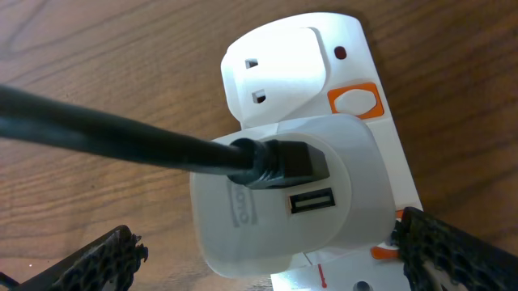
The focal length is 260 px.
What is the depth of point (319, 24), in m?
0.116
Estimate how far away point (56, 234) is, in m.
0.193
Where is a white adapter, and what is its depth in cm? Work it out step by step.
Location: (273, 230)
Endpoints: (194, 215), (386, 173)
Apparent size = √((386 − 194)² + (215 − 173)²) = 197 px
Actual size ≈ 6.3 cm
Depth = focal length × actual size ÷ apparent size = 260 × 6.3 ÷ 197 = 8.3 cm
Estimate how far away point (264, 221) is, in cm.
8.1
